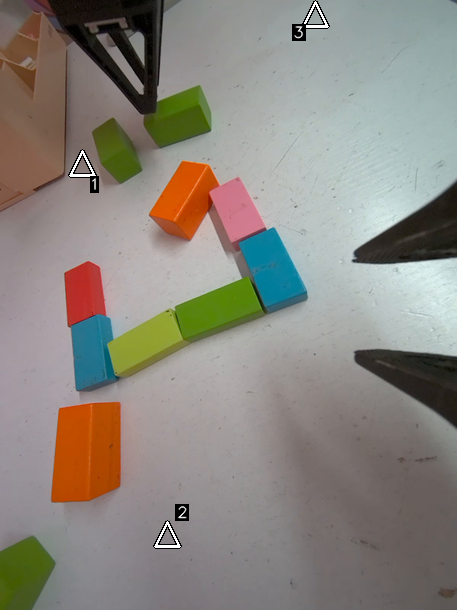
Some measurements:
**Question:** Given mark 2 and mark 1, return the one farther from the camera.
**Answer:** mark 1

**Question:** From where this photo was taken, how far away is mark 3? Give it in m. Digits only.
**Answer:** 0.28

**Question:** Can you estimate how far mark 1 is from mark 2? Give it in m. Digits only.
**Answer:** 0.40

